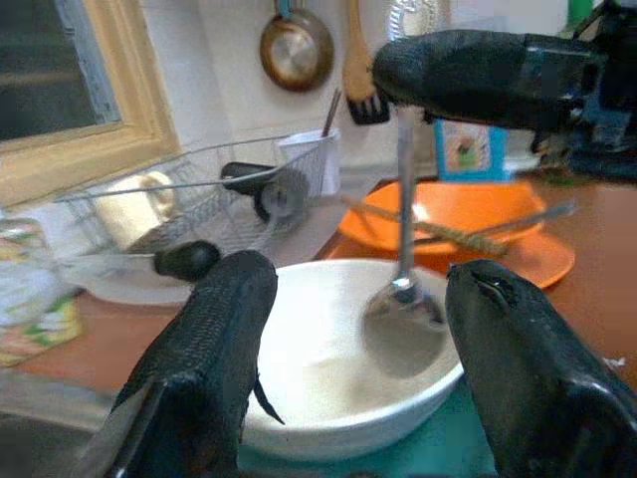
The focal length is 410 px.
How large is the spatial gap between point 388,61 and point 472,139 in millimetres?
484

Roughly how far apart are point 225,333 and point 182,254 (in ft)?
1.188

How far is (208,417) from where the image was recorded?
60 millimetres

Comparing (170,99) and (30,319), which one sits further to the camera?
(170,99)

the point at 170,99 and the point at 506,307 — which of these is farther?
the point at 170,99

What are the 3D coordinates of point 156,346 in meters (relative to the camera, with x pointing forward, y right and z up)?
(0.064, -0.026, -0.017)

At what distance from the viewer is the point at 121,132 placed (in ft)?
2.191

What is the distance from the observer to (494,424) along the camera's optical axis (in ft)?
0.243

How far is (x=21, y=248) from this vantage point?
1.167 ft

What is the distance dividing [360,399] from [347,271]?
0.294 ft

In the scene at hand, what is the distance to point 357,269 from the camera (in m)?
0.292

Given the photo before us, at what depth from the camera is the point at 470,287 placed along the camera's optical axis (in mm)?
88

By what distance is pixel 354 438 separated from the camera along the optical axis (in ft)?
0.543

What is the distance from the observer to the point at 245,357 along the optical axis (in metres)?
0.074

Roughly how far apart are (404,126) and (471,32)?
3.8 cm

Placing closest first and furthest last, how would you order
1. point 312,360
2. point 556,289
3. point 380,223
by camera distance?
point 312,360, point 556,289, point 380,223

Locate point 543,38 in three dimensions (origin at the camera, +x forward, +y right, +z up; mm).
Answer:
(138, 77, 70)

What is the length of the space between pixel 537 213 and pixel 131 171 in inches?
21.54

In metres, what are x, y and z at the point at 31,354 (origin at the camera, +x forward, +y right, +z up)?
(0.372, -0.269, -0.105)

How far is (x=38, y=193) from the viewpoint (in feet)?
1.648

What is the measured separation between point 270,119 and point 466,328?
791 millimetres

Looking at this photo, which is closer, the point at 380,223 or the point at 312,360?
the point at 312,360

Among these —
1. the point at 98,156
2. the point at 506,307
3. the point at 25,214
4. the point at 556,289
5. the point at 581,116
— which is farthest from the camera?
the point at 98,156
